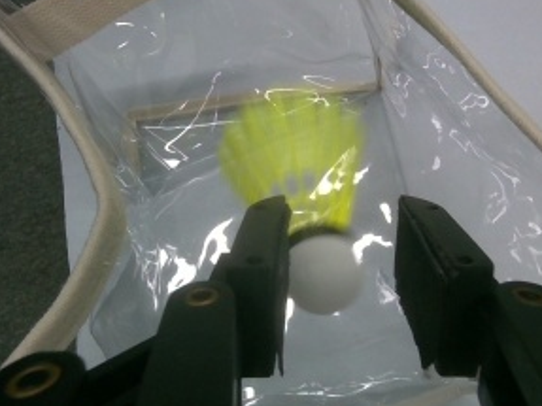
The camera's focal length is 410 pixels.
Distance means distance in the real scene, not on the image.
As the crow flies, point x=218, y=136 to point x=165, y=269 is 10.3 centimeters.
The distance from the camera to point x=118, y=101 comes out to 30.8 centimeters.
Looking at point x=110, y=321 and point x=386, y=0, the camera sits closer to point x=110, y=321.
Of the pair point x=12, y=269 and point x=214, y=257, the one farther out is point x=12, y=269.
